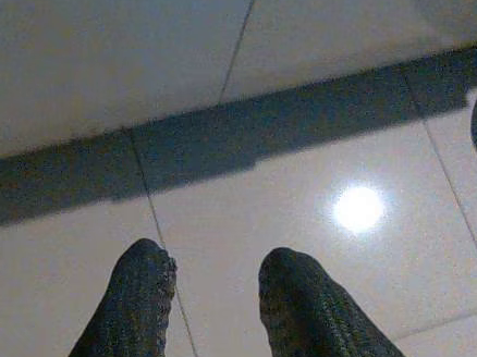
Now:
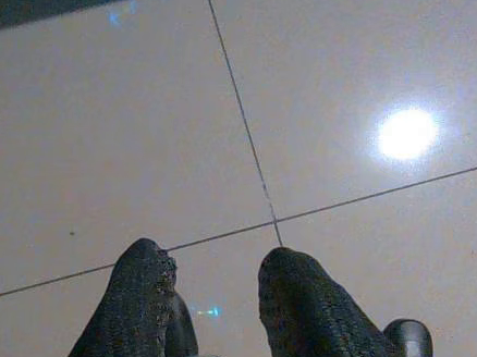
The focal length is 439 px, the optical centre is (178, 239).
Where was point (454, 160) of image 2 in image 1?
hidden
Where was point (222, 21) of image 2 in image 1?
[162, 237]
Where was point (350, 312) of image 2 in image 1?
on the gripper
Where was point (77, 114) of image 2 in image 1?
[44, 319]
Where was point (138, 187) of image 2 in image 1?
out of view
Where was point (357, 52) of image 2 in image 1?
hidden
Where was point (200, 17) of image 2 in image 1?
[145, 235]
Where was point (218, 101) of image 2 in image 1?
hidden
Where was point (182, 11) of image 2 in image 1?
[130, 230]
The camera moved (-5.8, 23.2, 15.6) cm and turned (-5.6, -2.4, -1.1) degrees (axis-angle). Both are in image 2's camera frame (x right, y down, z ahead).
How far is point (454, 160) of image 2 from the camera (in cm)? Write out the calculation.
Same point in image 1: hidden, so can't triangulate
Estimated depth: about 62.6 cm
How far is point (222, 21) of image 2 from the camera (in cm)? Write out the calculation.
Same point in image 1: (162, 237)
Lens distortion: small
Without the rotation = (162, 237) rotated by (5.6, 2.4, 1.1) degrees = (181, 194)
Disparity in y = 194 - 21 = 173 px
Pixels from centre = 194 - 239 = -45 px
Depth = (focal length * move down - pixels from centre * move ahead) / disparity = (439 * 23.2 - (-45) * 15.6) / 173 = (10184.8 - (-702)) / 173 = 10886.8 / 173 = 62.9 cm
